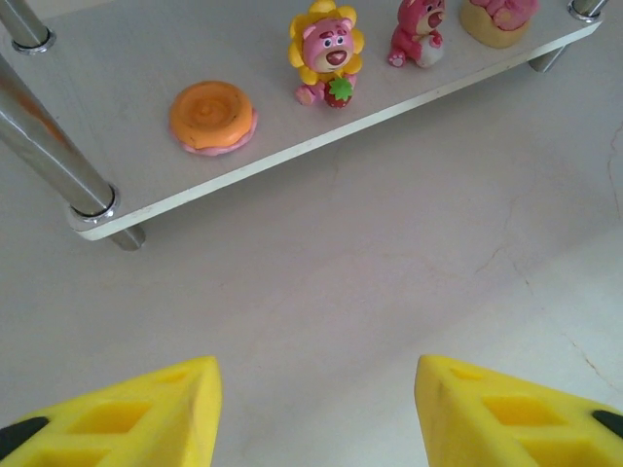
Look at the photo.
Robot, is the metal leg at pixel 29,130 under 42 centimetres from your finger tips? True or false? true
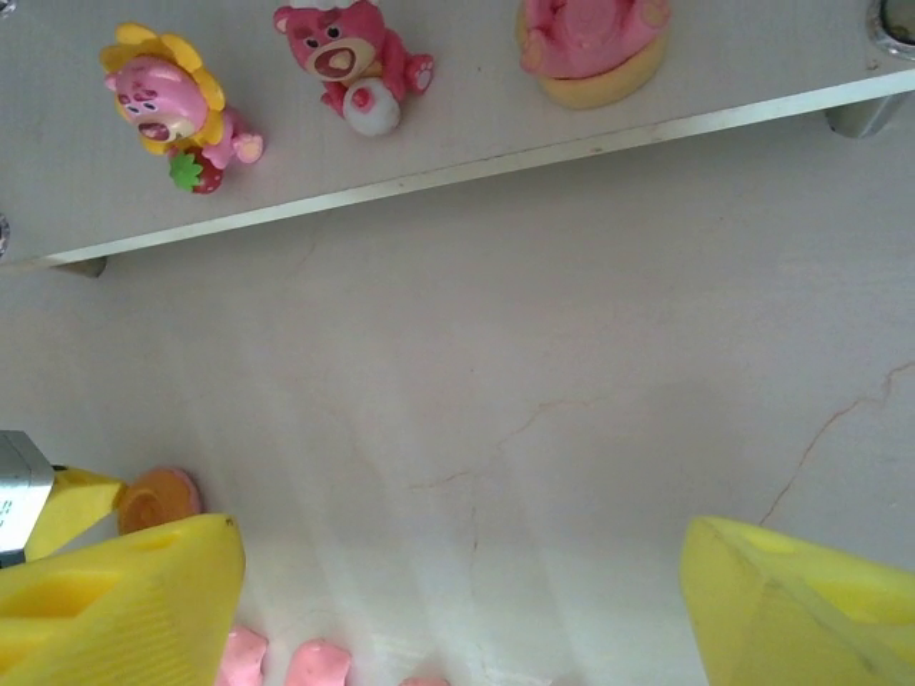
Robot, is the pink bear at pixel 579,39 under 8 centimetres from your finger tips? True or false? false
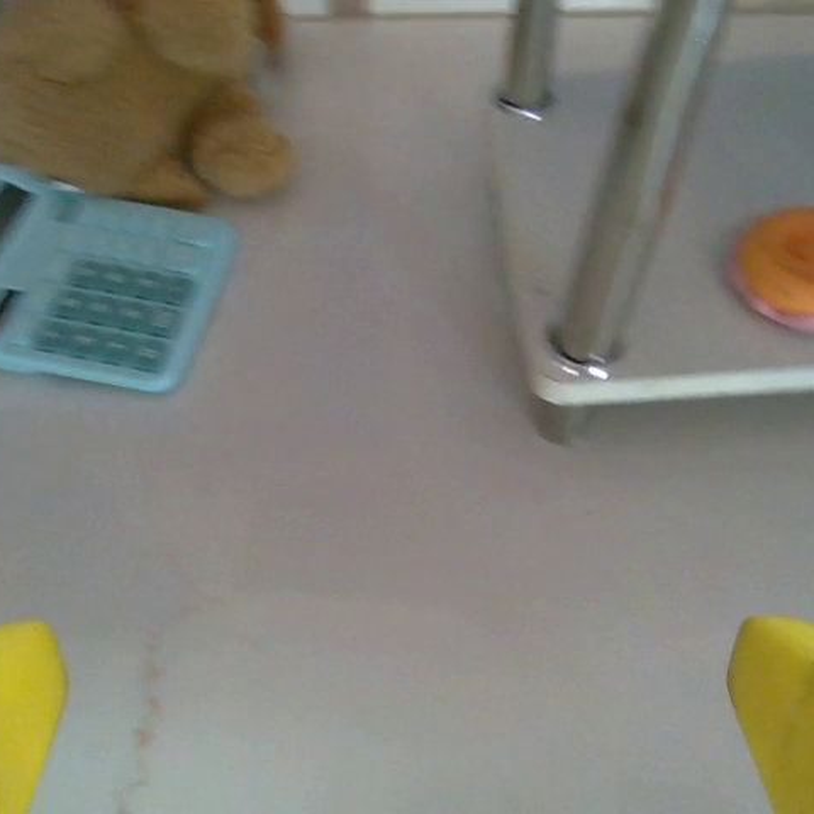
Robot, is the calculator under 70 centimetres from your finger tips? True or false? true
